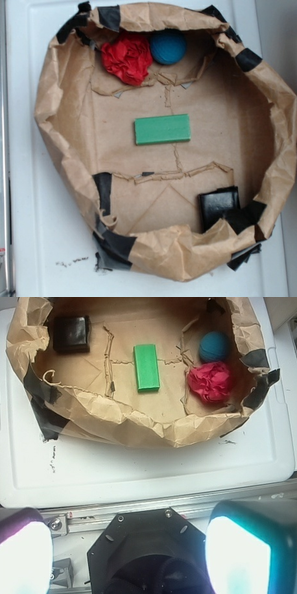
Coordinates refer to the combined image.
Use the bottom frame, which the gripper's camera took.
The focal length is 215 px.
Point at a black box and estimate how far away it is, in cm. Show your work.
Location: (71, 333)
Opposite edges: (70, 316), (72, 353)
Apparent size = sqrt((72 - 70)^2 + (353 - 316)^2) = 37 px
Physical size: about 5.0 cm
Depth = focal length * physical size / apparent size = 215 * 5.0 / 37 = 29.1 cm
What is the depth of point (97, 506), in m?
0.281
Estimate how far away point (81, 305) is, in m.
0.288
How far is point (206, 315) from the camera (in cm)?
28.6
